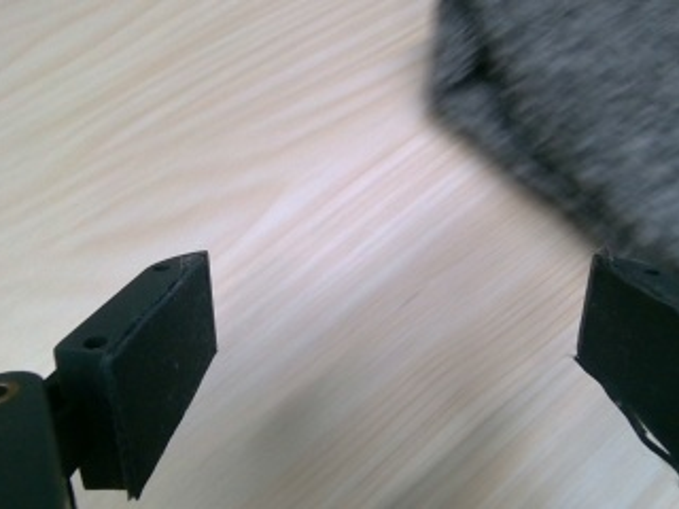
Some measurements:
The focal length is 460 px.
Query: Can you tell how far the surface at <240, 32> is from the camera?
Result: Approximately 20.1 cm
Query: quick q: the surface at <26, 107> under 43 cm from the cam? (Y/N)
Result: Y
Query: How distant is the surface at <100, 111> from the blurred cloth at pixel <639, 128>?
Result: Approximately 19.0 cm
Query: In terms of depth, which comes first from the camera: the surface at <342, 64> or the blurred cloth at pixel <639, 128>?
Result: The blurred cloth at pixel <639, 128>
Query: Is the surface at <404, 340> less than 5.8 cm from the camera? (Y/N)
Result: N
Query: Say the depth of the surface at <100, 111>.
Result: Approximately 18.1 cm
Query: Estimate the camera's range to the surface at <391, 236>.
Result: Approximately 14.8 cm
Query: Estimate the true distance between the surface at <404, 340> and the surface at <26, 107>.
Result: Approximately 17.2 cm
